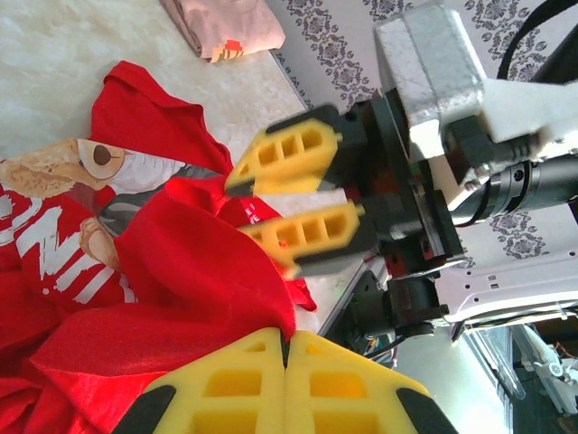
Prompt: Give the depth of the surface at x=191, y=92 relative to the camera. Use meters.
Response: 0.501 meters or so.

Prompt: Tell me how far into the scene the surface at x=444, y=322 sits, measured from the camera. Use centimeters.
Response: Maybe 45.7 centimeters.

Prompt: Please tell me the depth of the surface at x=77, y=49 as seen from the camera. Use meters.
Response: It's about 0.397 meters away.

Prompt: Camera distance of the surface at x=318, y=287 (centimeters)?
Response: About 53.9 centimeters.

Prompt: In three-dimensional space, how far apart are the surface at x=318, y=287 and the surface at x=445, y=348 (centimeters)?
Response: The distance is about 40.5 centimeters.

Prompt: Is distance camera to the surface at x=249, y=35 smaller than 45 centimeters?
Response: no

